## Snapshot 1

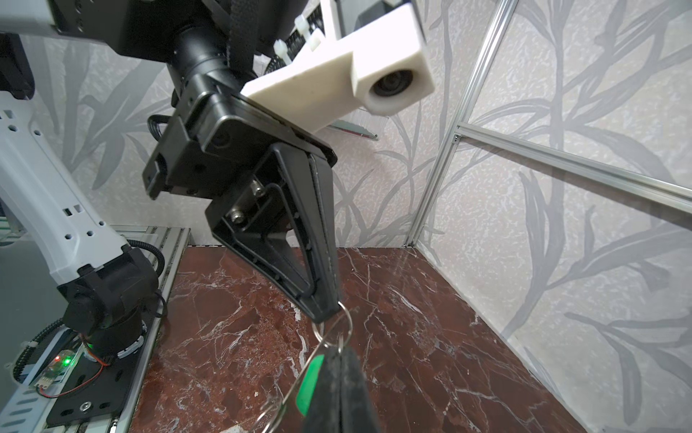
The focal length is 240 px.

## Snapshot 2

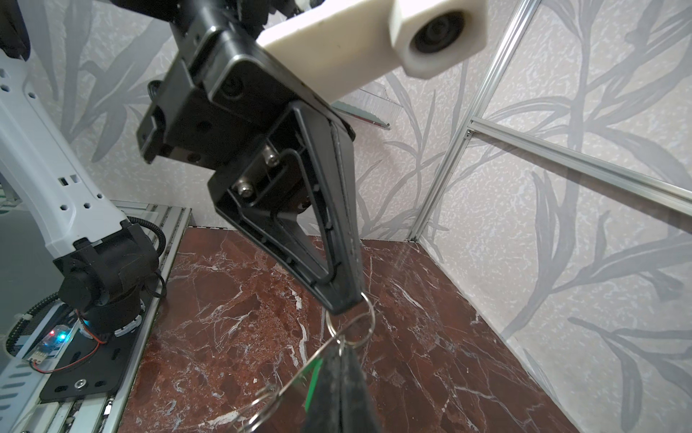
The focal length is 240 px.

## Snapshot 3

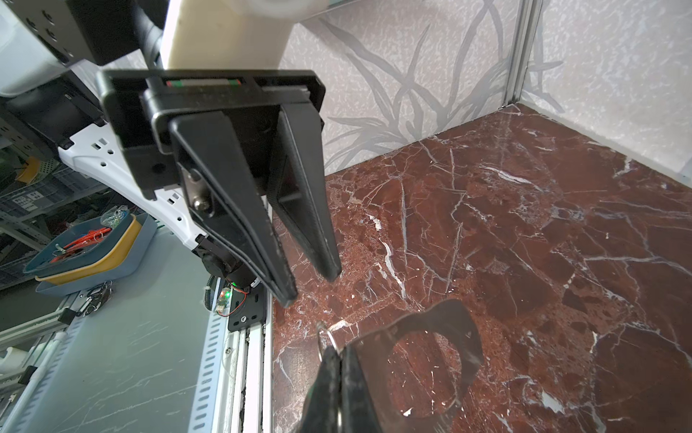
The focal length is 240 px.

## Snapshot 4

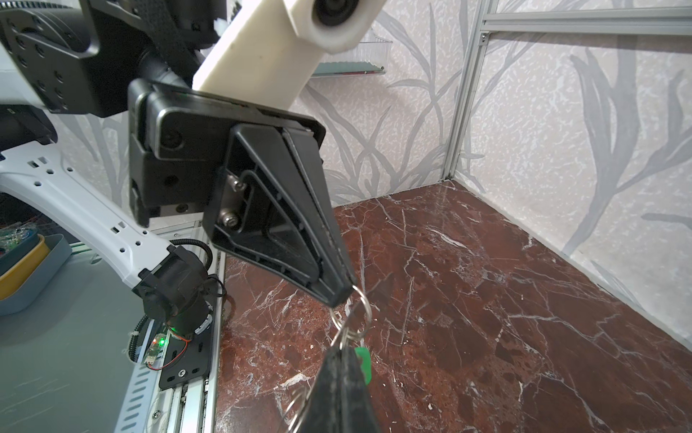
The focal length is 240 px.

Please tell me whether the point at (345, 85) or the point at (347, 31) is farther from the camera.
The point at (345, 85)
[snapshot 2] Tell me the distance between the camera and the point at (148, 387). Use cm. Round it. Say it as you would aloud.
Thirty-one centimetres
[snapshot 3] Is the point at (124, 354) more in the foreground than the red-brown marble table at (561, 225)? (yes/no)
No
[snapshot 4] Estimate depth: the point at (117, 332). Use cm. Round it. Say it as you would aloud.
Forty-four centimetres
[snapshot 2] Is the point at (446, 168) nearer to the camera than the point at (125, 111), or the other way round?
The point at (125, 111)
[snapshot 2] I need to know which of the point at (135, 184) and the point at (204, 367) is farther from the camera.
The point at (135, 184)
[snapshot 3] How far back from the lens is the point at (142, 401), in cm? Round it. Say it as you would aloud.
Forty centimetres
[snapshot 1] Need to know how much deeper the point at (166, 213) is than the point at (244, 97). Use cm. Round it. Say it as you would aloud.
Fifty centimetres
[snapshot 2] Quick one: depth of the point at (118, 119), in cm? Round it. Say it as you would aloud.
Fifty-one centimetres
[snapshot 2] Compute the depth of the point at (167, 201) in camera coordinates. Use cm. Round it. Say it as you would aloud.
Sixty-two centimetres
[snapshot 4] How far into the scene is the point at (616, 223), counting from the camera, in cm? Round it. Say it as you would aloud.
Forty-six centimetres
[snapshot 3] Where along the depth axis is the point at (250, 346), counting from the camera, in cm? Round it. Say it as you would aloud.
Forty-one centimetres
